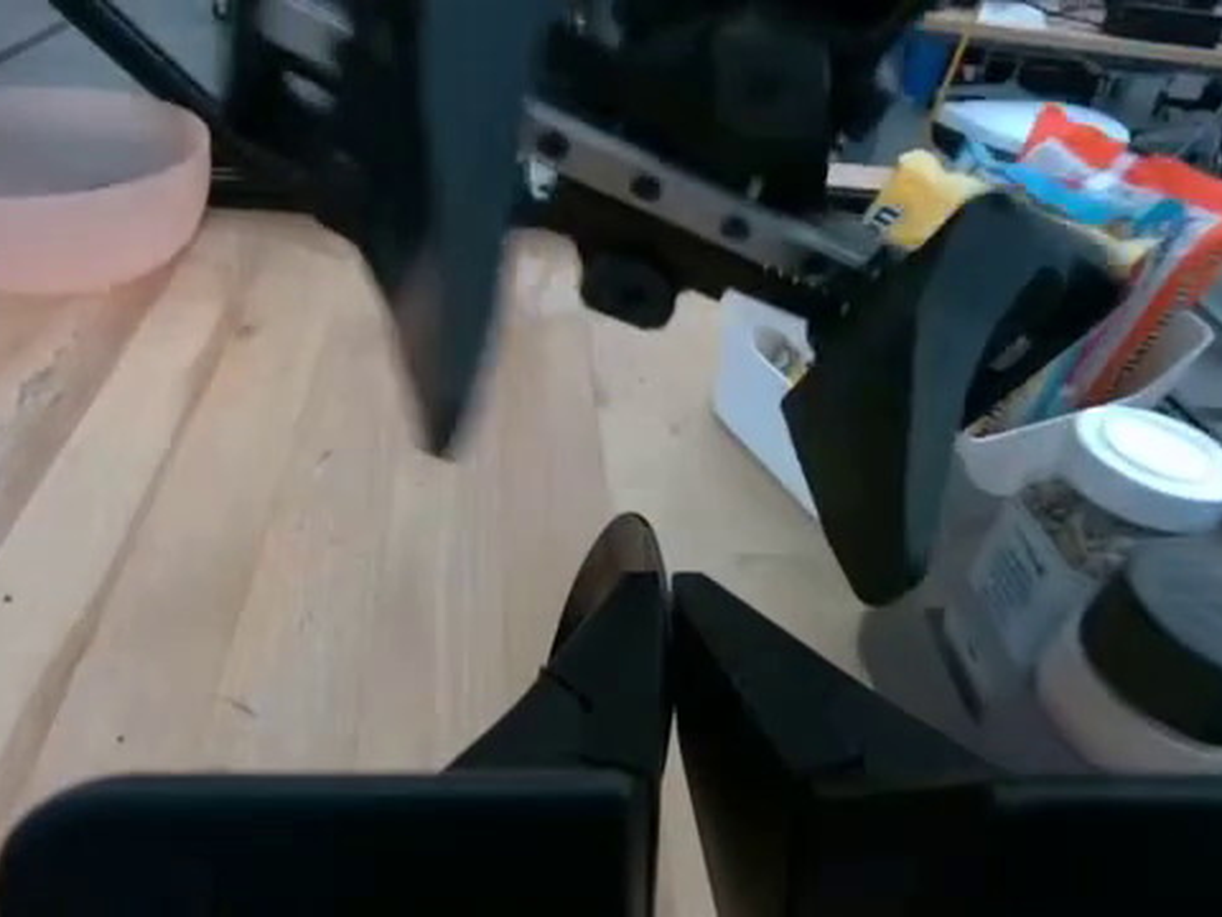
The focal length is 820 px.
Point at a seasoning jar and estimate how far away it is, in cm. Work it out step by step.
Location: (1146, 482)
Edge pixels: (947, 638), (1195, 430)
Span in the image = √((1195 - 947)² + (638 - 430)²) = 324 px
Real span ≈ 9.6 cm
Depth = focal length × real span / span in the image = 820 × 9.6 / 324 = 24.3 cm
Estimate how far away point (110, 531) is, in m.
0.317
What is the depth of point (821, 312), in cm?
18.3
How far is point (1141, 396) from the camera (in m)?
0.368
